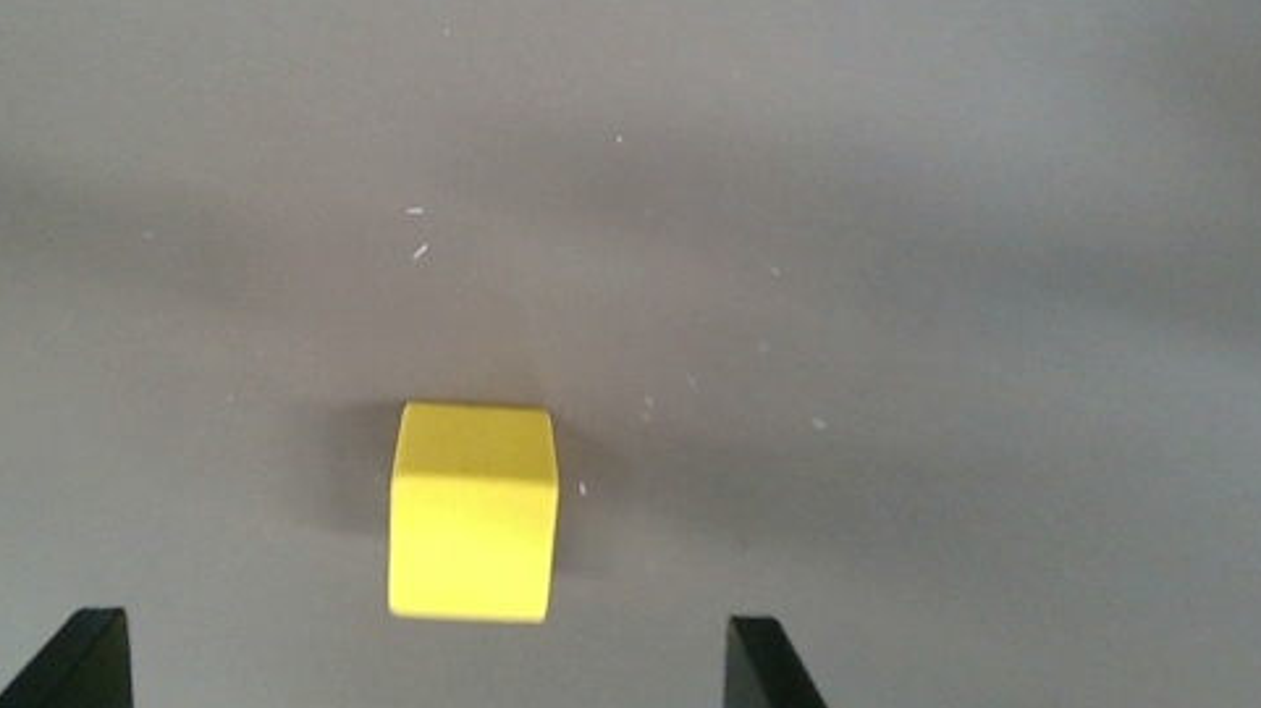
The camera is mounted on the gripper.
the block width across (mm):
48
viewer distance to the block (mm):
298
